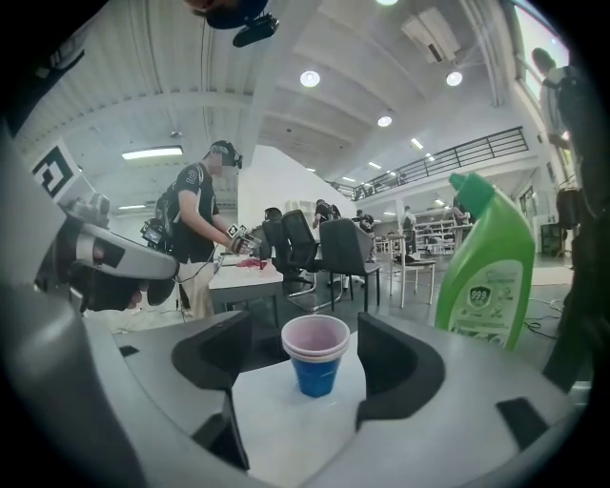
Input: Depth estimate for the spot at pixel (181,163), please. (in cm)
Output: That's 243.7 cm.
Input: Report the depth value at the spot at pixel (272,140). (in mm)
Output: It's 5583 mm away.
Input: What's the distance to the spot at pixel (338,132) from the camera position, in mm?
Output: Close to 5348 mm.
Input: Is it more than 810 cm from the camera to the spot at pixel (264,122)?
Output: nope
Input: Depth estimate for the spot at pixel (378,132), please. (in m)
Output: About 4.765 m.
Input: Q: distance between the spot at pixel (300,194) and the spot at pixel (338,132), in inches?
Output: Looks like 163.6 in.
